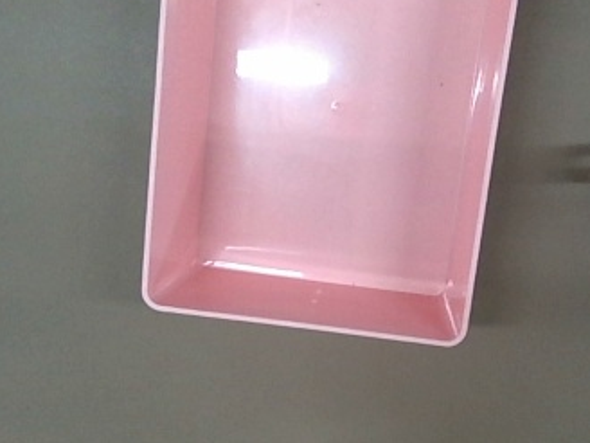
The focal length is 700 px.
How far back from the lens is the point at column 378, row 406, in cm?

62.2

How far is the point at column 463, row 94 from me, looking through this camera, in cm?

56.9

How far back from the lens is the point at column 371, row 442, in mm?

628

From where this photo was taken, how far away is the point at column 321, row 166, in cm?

59.6

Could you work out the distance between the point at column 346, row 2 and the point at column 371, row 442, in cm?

38.4

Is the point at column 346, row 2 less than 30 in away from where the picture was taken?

Yep

